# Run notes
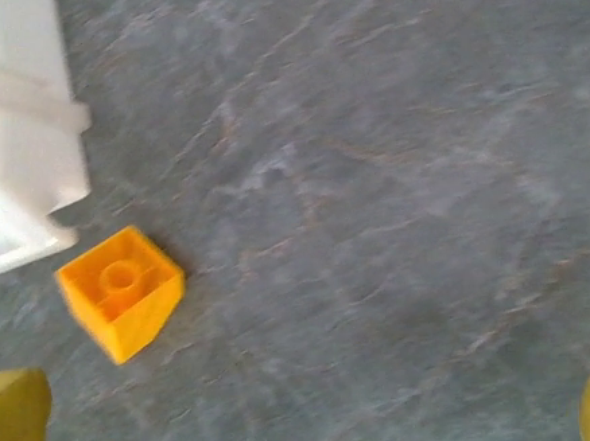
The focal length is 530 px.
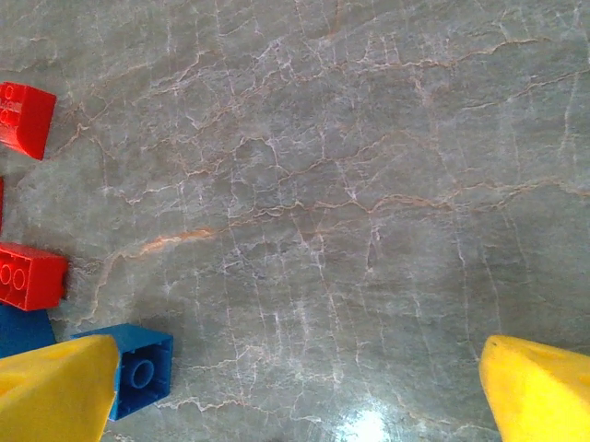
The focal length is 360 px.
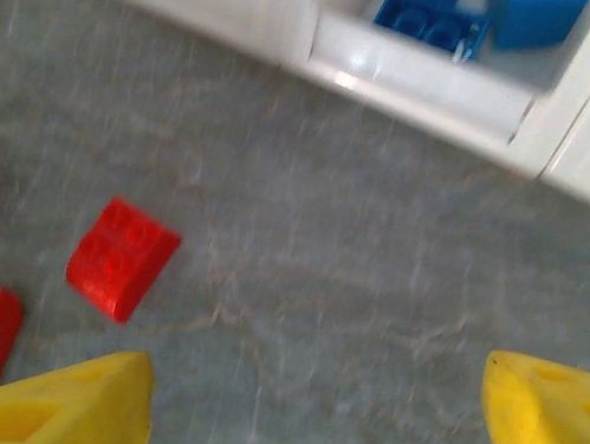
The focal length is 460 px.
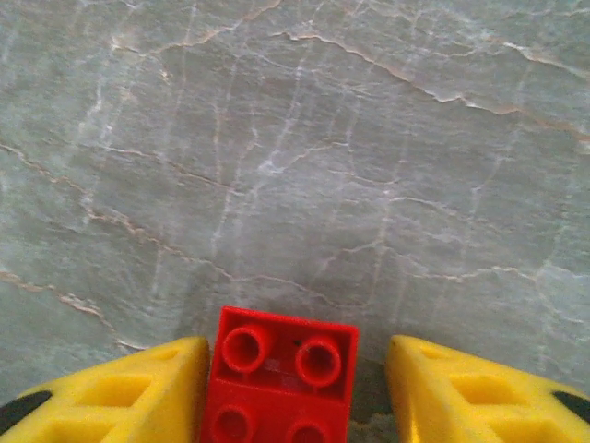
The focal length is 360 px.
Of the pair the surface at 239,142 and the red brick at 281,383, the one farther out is the surface at 239,142.
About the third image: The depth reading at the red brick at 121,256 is 20.2 centimeters.
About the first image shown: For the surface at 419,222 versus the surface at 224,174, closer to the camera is the surface at 419,222.
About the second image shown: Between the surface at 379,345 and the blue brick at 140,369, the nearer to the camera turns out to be the surface at 379,345.
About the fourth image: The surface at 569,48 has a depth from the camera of 10.2 centimeters.
